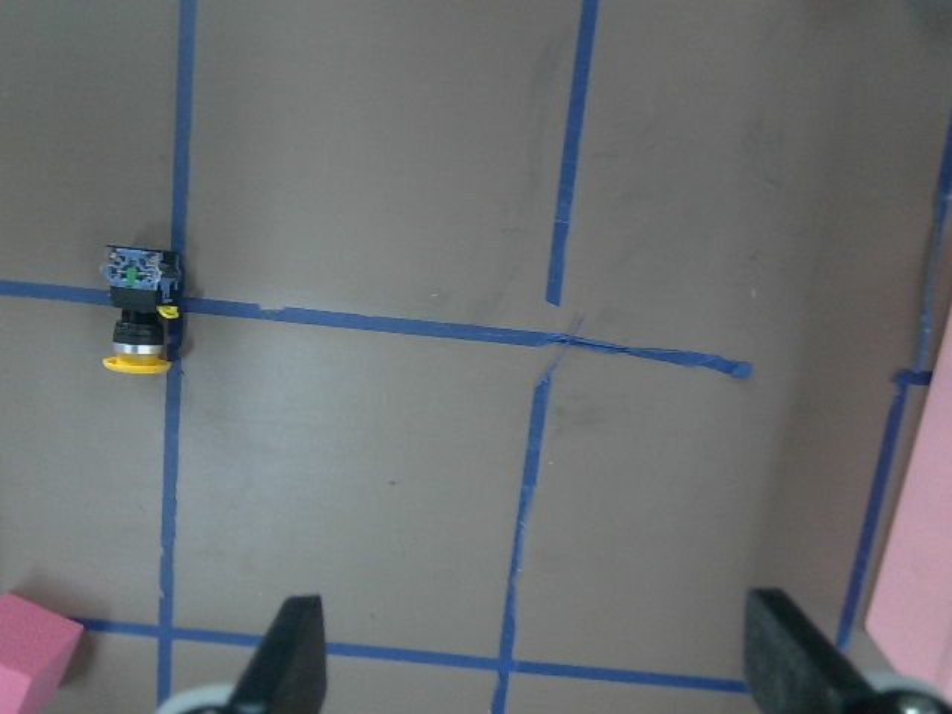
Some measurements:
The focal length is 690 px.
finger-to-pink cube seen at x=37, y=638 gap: 44.5 cm
